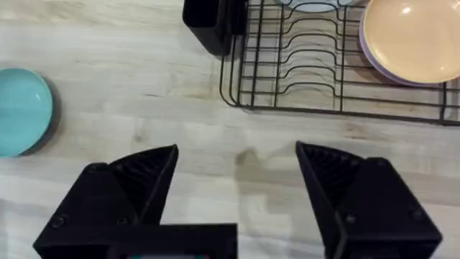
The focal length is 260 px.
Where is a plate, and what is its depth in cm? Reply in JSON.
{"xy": [26, 98], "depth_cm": 52.6}
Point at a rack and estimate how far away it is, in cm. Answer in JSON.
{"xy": [296, 68], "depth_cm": 47.4}
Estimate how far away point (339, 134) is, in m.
0.450
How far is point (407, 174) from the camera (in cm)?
42.9
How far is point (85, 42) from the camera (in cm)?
53.4
